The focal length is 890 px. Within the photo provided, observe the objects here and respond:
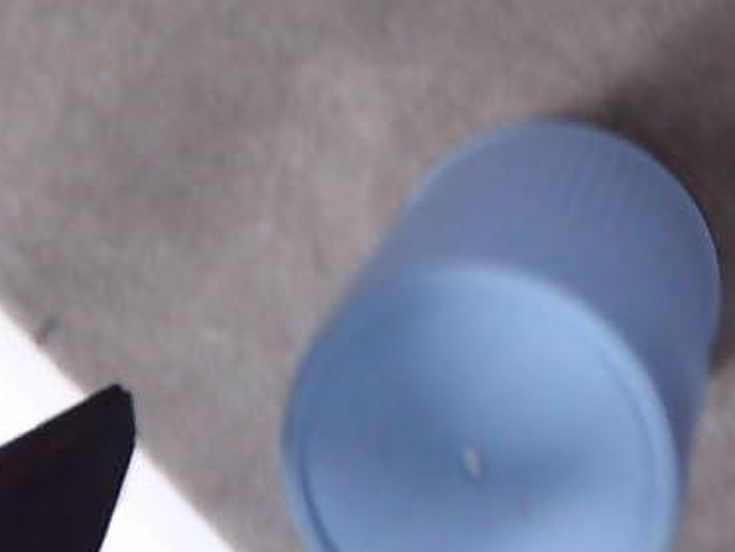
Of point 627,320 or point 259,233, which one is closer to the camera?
point 627,320

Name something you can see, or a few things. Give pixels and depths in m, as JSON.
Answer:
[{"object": "cupholder", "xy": [493, 438], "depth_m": 0.118}]

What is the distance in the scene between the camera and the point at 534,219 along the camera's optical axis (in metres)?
0.135

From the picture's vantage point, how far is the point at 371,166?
22.9 cm

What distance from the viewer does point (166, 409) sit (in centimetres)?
26.2

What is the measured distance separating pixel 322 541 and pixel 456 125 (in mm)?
121

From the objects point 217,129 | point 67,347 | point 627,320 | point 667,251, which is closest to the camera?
point 627,320

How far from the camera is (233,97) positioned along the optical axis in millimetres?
236

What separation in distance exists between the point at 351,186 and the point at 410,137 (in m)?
0.021

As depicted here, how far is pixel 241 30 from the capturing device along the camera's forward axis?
0.231 meters

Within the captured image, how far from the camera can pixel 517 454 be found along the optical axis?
0.118m

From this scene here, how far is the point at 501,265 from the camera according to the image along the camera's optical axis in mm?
116

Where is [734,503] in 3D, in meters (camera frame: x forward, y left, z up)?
(0.220, -0.091, -0.057)

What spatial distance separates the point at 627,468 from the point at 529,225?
0.038 meters

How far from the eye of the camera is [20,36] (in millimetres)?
251

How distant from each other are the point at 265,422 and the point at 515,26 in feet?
0.417

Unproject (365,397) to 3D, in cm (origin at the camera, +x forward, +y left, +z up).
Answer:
(12.3, 0.0, -1.6)

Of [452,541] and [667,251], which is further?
[667,251]
